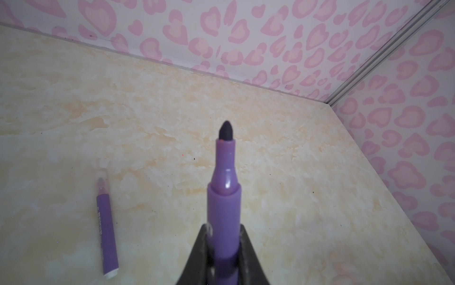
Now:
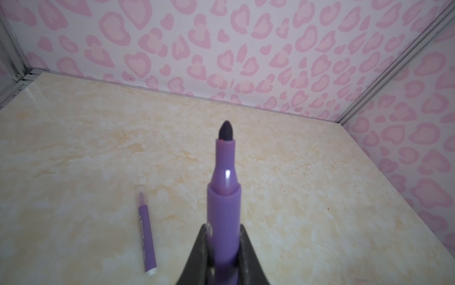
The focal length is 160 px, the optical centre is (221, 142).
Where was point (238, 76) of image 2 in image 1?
[225, 42]
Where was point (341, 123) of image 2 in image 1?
[330, 104]
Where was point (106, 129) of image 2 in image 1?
[55, 98]
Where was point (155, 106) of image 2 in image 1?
[123, 73]
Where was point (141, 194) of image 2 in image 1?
[100, 180]
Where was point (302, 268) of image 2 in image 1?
[284, 254]
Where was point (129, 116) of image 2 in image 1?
[87, 84]
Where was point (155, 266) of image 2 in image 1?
[117, 266]
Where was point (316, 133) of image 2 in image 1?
[306, 113]
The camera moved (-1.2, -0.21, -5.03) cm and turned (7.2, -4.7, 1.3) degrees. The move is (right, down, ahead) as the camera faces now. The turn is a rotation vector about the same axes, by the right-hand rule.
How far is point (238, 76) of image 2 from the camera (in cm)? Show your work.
Match in image 1: (225, 42)
Lens distortion: small, but non-square pixels can throw off triangulation
Depth by eye ≈ 56.2 cm
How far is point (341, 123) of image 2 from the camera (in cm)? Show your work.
Match in image 1: (330, 104)
Lens distortion: small
Corrected for the turn = (330, 104) rotated by (-7.2, 4.7, -1.3) degrees = (347, 120)
Parallax in x = 347 − 341 = 6 px, too small to triangulate
Depth by eye ≈ 78.7 cm
